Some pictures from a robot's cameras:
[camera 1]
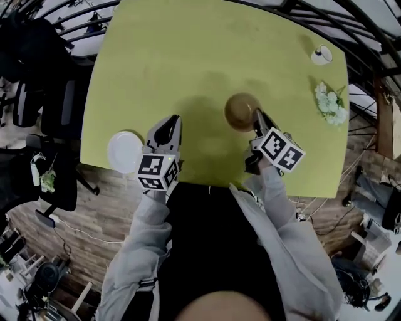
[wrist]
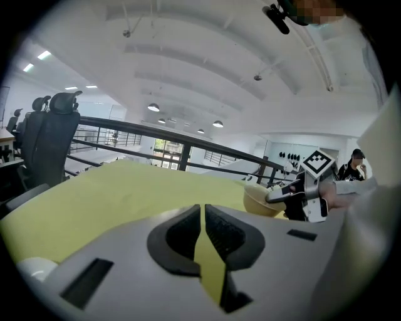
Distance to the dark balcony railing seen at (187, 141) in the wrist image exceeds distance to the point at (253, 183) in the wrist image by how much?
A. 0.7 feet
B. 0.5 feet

B. 0.5 feet

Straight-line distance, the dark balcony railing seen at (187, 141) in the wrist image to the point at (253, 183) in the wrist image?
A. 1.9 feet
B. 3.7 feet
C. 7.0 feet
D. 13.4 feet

A. 1.9 feet

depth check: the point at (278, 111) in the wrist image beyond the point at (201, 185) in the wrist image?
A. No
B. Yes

B. Yes

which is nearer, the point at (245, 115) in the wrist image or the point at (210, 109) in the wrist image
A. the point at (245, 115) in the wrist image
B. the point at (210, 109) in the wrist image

A. the point at (245, 115) in the wrist image

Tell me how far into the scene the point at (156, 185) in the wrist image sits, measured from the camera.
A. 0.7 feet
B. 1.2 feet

B. 1.2 feet

